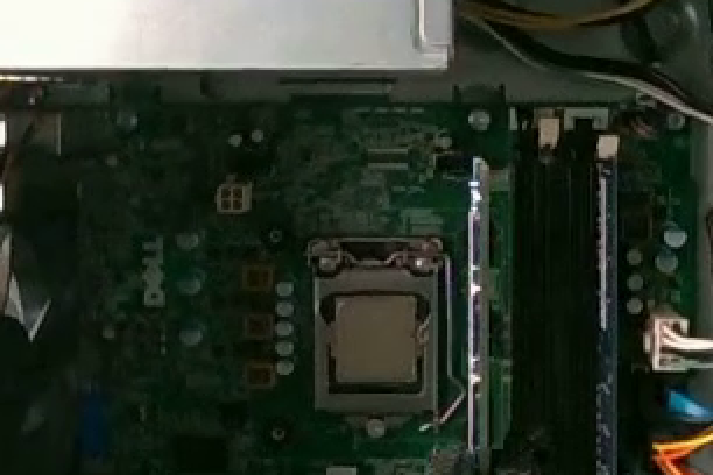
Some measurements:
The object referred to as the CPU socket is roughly 7 centimeters long.
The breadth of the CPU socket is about 5 centimeters.
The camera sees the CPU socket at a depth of 34 centimeters.
